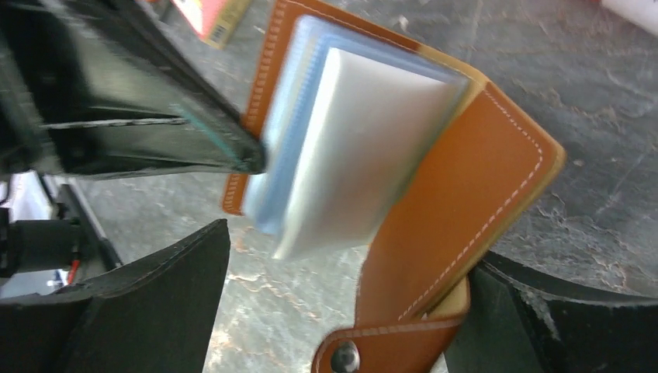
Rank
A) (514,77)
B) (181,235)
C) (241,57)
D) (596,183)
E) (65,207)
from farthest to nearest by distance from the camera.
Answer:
(65,207) → (181,235) → (241,57) → (514,77) → (596,183)

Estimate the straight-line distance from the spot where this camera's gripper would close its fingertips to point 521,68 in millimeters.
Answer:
123

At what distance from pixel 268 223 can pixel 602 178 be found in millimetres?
146

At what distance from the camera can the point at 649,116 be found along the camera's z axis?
0.135m

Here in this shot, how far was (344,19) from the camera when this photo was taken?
0.122m

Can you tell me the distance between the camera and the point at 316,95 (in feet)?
0.393

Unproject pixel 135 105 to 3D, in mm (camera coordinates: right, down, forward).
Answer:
(-75, -32, 130)

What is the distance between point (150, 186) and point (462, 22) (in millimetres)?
324

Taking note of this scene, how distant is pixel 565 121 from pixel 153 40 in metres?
0.178

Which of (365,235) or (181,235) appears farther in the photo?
(181,235)

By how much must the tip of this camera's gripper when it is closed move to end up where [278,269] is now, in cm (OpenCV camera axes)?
(-3.4, 4.2, 9.4)

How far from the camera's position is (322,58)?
0.380 feet

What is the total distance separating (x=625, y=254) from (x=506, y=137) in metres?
0.095

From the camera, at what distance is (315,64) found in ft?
0.385

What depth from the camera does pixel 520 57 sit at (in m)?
0.163

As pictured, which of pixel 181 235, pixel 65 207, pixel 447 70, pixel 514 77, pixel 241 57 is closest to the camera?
pixel 447 70

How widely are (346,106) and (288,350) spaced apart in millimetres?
185

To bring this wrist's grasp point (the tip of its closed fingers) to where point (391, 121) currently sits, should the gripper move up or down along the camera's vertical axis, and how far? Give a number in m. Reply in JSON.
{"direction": "up", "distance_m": 0.041}

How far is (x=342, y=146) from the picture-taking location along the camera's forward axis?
12.5 cm

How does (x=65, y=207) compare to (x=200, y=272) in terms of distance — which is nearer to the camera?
(x=200, y=272)

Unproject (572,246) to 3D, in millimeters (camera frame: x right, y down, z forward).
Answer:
(108, 26, 147)

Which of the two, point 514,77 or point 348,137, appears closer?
point 348,137

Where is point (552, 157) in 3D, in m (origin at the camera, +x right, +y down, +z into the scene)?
(0.052, -0.007, 0.077)

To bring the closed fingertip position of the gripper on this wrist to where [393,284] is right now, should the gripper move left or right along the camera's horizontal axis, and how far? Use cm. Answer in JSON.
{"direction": "right", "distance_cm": 2.4}

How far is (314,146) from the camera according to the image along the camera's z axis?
4.98 inches

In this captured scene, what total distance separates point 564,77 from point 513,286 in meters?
0.124

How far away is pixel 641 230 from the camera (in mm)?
134
